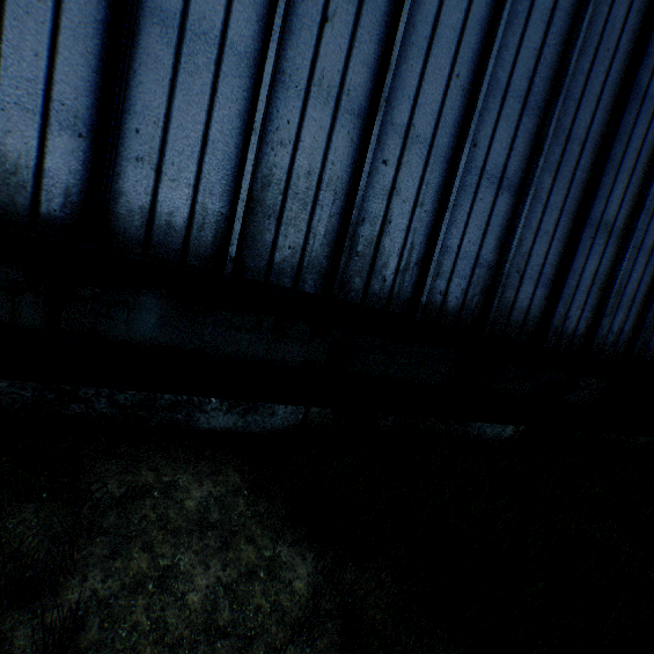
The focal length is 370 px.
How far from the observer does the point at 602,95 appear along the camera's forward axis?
20.9 ft

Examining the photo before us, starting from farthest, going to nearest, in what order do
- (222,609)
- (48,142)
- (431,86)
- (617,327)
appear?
(617,327), (431,86), (48,142), (222,609)

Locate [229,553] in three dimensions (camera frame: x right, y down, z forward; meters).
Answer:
(-0.96, 2.25, 3.53)

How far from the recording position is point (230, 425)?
492 centimetres

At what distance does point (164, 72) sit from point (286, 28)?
4.76 feet

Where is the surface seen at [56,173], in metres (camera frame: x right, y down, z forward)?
(-2.68, -1.52, 3.62)

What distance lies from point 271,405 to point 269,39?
4316mm

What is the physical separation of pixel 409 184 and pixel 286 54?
2.16 meters

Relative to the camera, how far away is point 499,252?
244 inches

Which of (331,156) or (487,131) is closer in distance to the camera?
(331,156)

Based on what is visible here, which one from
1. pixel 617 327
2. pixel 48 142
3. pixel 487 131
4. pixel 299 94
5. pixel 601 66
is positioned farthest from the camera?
pixel 617 327

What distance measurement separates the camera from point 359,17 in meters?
4.54

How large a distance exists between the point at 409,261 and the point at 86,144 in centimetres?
413

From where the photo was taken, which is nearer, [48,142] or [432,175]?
[48,142]

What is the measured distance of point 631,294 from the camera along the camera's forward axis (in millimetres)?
7864

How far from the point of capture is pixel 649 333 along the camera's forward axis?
8451 mm

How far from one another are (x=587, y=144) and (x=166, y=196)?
6.73 m

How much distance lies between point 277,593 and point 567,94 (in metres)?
7.88

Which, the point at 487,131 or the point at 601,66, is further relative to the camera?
the point at 601,66

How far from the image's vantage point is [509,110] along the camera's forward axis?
5.69 meters

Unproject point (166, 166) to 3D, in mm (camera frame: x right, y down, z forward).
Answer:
(-1742, -1730, 4003)

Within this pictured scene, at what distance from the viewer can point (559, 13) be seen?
5706mm

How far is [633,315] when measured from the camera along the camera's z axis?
805 cm
